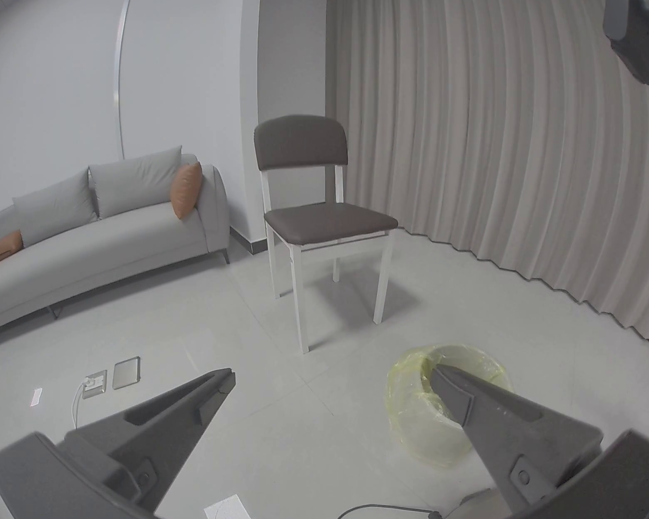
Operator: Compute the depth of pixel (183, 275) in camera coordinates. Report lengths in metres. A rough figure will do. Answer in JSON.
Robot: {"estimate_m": 1.23}
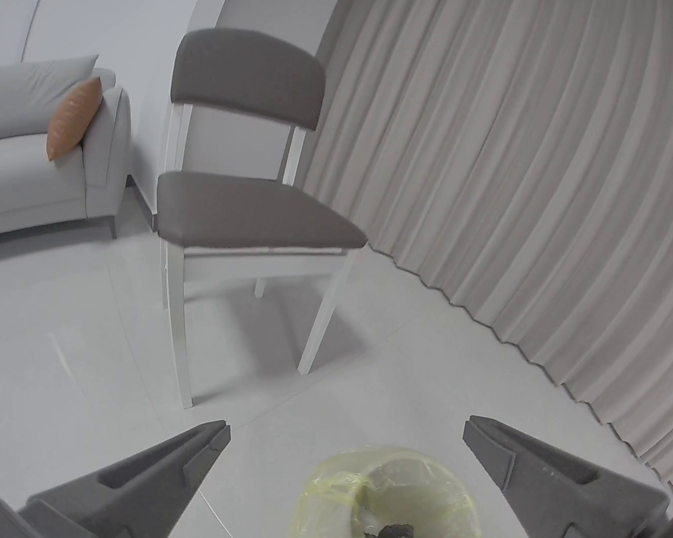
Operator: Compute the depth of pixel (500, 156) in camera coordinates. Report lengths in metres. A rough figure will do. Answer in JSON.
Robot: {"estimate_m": 1.19}
